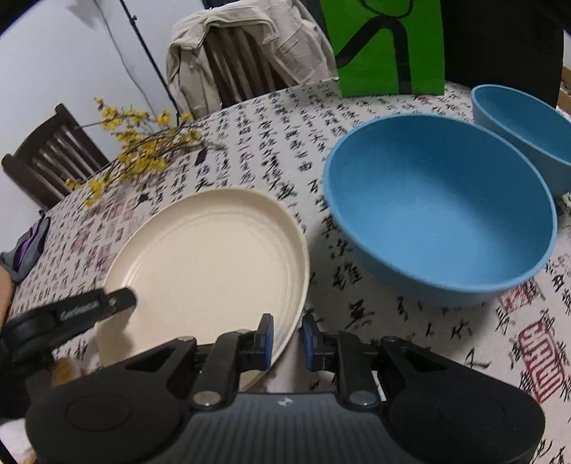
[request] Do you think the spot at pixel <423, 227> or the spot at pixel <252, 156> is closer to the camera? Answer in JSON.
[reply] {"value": "spot at pixel <423, 227>"}
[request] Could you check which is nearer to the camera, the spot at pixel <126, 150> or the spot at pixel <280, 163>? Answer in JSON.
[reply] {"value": "spot at pixel <280, 163>"}
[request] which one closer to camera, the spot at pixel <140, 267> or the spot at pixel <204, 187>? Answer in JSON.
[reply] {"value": "spot at pixel <140, 267>"}
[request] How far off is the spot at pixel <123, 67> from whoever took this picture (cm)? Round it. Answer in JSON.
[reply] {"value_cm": 107}
